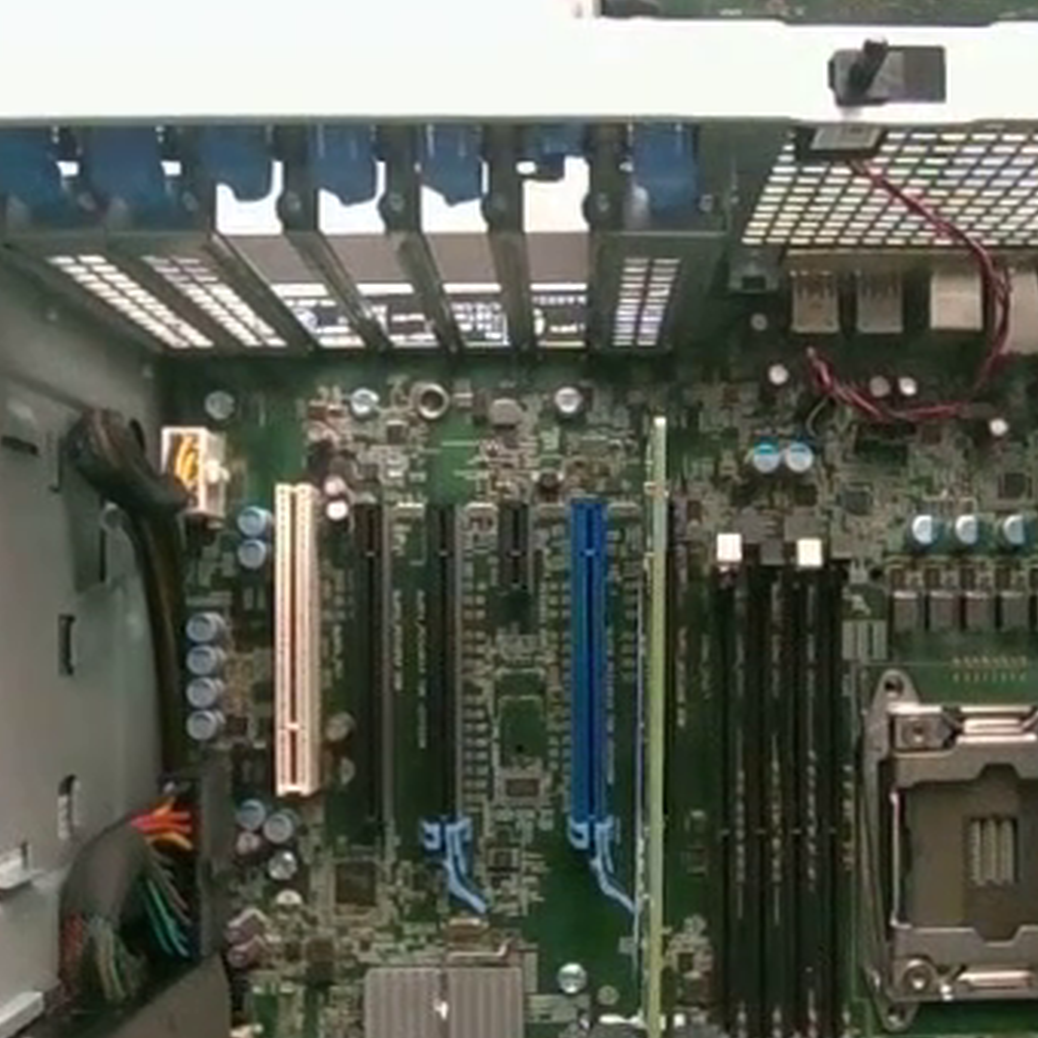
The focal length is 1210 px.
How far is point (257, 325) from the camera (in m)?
0.31
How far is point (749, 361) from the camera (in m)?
0.35
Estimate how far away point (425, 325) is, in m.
0.32
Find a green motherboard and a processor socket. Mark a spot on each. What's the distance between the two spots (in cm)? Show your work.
Green motherboard: at (483, 569), depth: about 34.6 cm
Processor socket: at (993, 831), depth: about 34.5 cm
Offset across the image: about 16.5 cm
Depth offset = 34.6 - 34.5 = 0.1 cm
Total distance = sqrt(offset across the image^2 + depth offset^2) = sqrt(16.5^2 + 0.1^2) = 16.5 cm
